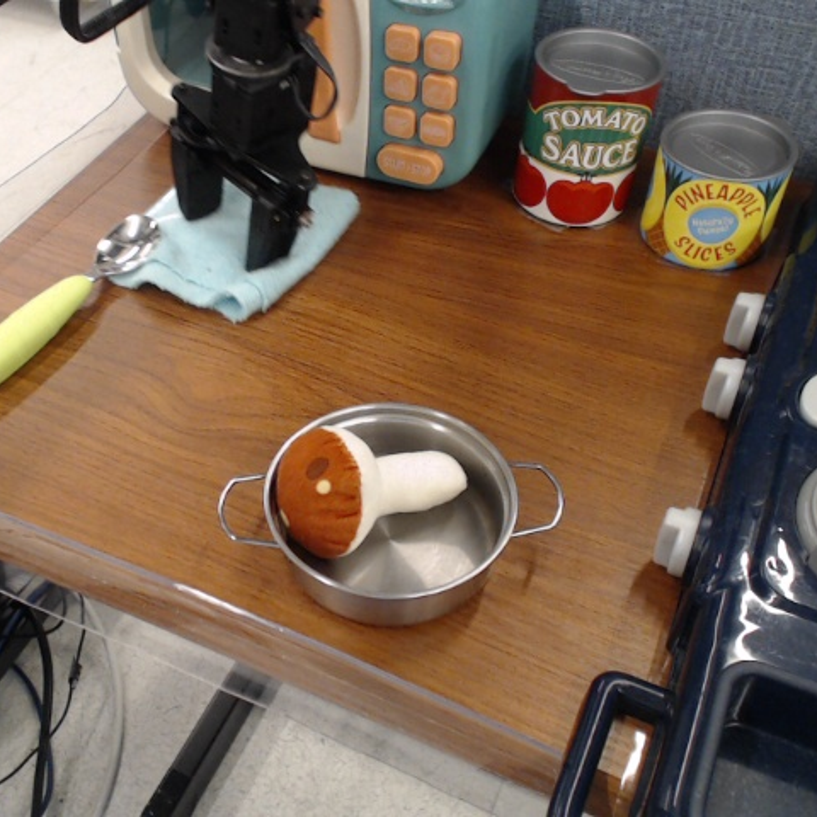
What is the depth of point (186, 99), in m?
0.533
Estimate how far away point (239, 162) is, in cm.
53.4
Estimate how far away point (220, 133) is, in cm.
51.6
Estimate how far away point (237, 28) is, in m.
0.469
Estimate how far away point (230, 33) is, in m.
0.472
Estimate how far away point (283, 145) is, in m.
0.519
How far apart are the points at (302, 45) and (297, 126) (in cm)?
4.2
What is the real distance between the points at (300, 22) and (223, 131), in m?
0.069
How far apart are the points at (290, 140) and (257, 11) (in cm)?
7.6
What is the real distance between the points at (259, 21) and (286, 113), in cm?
5.9
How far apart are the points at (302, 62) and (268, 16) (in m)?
0.043
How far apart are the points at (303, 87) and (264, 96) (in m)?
0.028
